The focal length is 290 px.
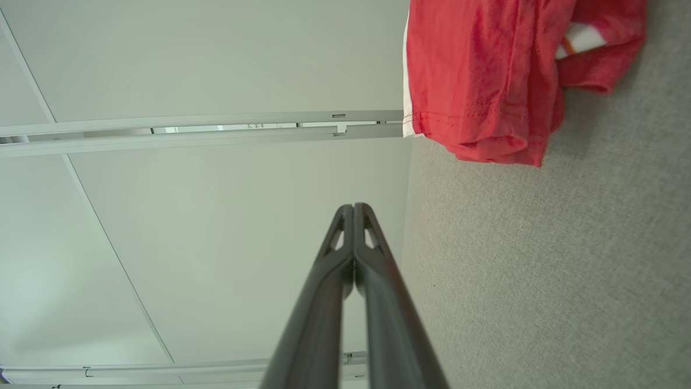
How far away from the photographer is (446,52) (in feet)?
0.616

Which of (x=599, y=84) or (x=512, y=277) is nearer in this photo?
(x=599, y=84)

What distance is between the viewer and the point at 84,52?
2.125 ft

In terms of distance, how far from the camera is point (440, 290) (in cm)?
36.2

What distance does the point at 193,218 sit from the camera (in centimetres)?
88.3

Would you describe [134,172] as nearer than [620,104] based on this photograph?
No

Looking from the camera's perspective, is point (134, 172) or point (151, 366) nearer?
point (134, 172)

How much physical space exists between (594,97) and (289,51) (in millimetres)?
671

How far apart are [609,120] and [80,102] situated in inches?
39.49

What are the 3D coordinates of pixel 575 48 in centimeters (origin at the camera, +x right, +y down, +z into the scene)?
(10.5, -6.7, 12.6)

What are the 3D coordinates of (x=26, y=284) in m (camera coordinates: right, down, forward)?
(-1.152, 0.326, 0.979)

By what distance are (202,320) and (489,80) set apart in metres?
1.262

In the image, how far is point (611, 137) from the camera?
141 millimetres

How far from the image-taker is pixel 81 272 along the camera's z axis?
0.966 metres

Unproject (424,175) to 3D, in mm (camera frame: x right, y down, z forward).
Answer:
(112, -27, 411)

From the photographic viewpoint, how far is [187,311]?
1071 millimetres

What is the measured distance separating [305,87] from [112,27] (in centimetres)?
45.8

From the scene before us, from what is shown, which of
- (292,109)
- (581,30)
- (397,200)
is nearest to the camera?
(581,30)

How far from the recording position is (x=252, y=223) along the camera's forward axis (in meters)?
0.905

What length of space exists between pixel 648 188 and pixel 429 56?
0.148 m

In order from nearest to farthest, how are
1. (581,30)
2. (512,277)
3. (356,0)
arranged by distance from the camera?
(581,30) → (512,277) → (356,0)

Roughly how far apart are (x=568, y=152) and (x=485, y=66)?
0.077 meters

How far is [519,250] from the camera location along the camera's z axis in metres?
0.212
